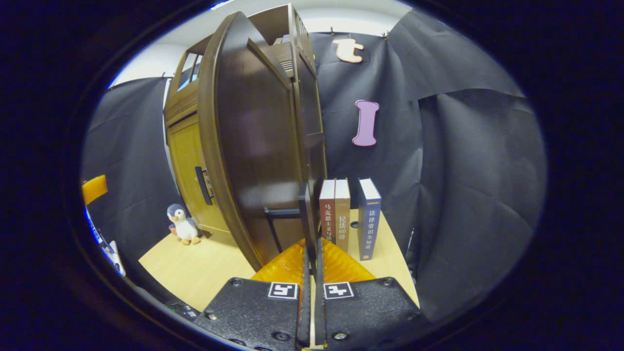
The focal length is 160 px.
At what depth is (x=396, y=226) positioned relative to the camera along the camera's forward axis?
97.5cm

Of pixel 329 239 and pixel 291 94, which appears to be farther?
pixel 329 239

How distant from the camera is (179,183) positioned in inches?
18.30

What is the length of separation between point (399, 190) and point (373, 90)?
2.368 ft

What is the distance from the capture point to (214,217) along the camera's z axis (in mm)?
482

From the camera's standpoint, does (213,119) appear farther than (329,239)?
No

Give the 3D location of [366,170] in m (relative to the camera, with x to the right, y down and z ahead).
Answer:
(0.322, -0.058, 0.890)

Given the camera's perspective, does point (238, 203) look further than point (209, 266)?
No

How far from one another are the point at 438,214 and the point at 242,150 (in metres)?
0.930

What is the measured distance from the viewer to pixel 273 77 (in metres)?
0.164

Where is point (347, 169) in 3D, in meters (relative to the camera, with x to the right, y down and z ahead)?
(0.206, -0.067, 0.902)

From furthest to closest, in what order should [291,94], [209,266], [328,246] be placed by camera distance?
1. [209,266]
2. [291,94]
3. [328,246]

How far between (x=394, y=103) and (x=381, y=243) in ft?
2.756

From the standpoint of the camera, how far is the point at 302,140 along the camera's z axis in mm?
319

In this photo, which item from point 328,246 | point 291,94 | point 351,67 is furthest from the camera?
point 351,67

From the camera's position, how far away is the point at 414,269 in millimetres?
779

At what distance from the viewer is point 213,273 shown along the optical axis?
379 millimetres

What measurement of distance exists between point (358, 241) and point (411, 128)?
0.774 m

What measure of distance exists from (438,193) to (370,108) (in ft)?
2.120

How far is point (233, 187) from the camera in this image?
3.38 inches

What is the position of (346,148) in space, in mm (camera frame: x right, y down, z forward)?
(193, -197, 855)

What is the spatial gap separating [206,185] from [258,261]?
0.438 meters

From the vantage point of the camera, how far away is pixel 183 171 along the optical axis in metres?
0.434
